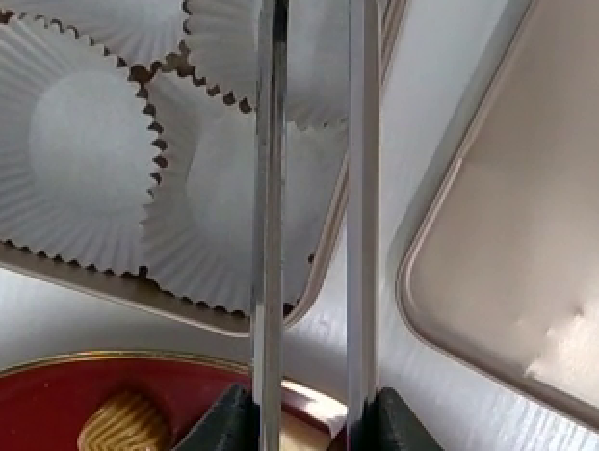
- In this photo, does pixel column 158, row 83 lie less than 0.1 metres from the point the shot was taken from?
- No
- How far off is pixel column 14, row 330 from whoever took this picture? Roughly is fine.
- 28 centimetres
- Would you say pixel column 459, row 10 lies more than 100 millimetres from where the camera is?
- Yes
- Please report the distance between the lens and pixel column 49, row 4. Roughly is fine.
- 25 centimetres
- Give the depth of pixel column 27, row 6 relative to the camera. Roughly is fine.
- 24 centimetres
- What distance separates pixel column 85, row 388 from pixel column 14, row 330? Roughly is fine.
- 4 centimetres
